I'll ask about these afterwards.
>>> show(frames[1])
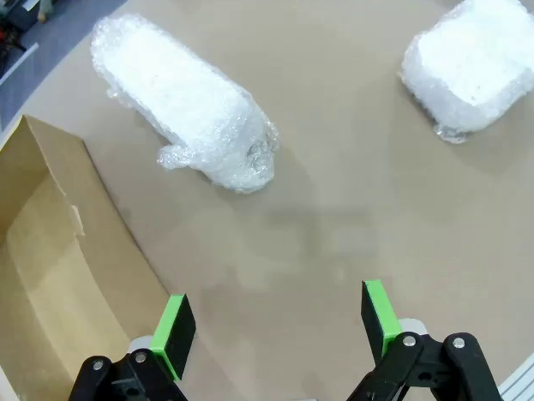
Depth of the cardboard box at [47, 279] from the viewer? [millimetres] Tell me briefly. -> Looks like 283 mm.
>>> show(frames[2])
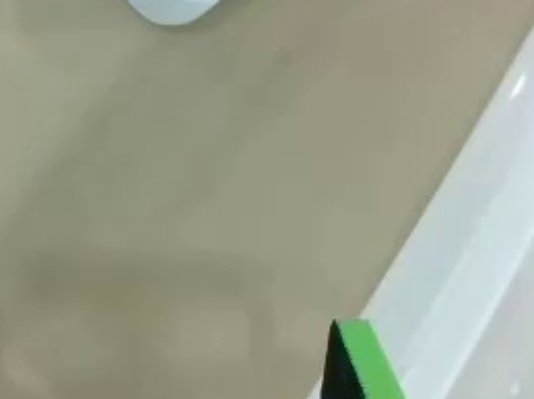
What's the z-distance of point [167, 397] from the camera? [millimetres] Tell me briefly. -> Roughly 266 mm.
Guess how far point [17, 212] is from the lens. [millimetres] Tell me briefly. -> Estimated at 252 mm.
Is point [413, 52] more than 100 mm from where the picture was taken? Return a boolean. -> True
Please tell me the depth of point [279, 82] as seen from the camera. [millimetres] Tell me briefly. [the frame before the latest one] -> 266 mm from the camera.
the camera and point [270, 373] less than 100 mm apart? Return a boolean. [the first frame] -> False
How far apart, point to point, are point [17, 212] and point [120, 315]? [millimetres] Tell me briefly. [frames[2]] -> Approximately 52 mm.
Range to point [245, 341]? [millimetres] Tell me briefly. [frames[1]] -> About 242 mm from the camera.
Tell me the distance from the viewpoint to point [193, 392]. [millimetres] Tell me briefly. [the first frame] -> Maybe 243 mm.
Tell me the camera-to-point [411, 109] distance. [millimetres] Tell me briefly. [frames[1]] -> About 243 mm from the camera.
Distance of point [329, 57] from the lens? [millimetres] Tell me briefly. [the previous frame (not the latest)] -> 261 mm or so.
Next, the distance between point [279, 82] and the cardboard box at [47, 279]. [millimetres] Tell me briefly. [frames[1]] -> Around 325 mm.
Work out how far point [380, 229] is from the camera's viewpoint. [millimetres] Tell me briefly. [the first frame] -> That's 236 mm.
